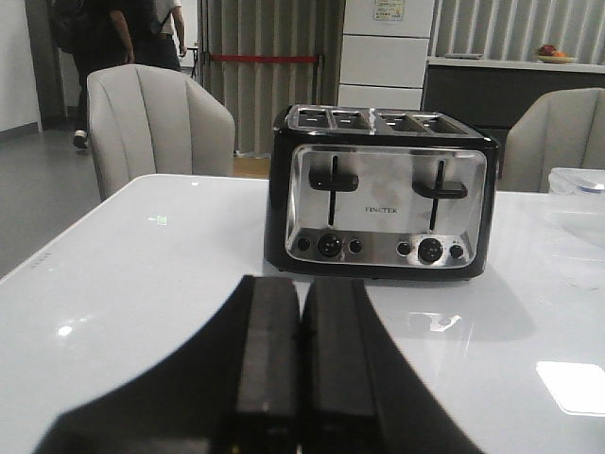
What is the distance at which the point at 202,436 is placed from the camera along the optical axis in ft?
0.198

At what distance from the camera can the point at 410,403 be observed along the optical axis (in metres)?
0.074

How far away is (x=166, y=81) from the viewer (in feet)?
5.239

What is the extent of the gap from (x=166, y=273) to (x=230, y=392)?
1.632 feet

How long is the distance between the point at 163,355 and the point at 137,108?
4.164 feet

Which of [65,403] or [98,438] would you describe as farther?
[65,403]

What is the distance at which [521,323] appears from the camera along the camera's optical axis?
485 millimetres

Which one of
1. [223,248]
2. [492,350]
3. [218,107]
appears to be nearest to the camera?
[492,350]

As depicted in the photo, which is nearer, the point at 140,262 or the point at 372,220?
the point at 372,220

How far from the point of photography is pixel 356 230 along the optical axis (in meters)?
0.527

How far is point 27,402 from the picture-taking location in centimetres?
35.0

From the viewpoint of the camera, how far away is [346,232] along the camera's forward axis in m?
0.527

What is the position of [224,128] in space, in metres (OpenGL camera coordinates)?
(-0.275, 0.271, -1.618)

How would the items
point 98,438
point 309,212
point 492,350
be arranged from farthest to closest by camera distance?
point 309,212, point 492,350, point 98,438

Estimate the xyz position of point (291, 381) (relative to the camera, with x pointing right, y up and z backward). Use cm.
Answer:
(-0.2, -2.9, -7.8)

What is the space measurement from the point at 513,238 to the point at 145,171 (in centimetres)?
118.1

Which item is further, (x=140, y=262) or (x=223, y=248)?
(x=223, y=248)

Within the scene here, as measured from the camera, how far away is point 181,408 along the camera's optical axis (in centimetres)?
6.6

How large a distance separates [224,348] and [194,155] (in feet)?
5.272

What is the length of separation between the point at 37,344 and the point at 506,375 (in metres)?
0.411

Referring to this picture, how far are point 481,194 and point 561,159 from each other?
136.1 cm

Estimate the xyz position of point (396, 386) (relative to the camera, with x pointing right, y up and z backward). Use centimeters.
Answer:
(1.6, -3.0, -7.8)

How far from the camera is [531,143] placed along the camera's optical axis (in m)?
1.636
